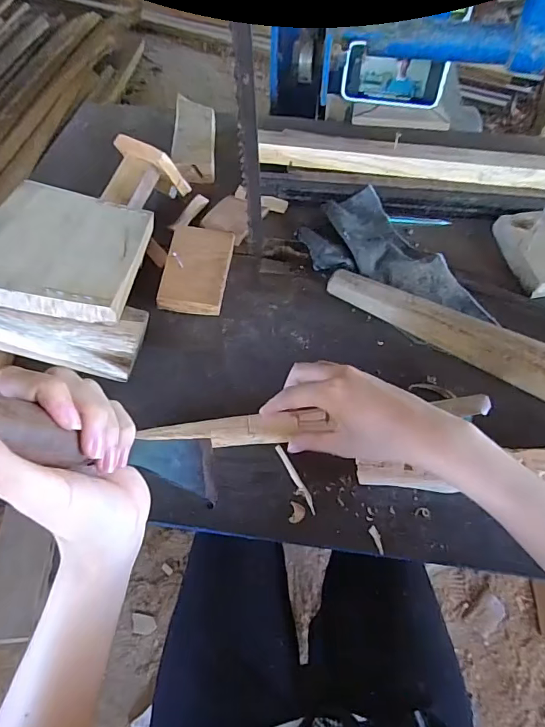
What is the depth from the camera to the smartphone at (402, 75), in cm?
69.7
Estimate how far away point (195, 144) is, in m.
0.63
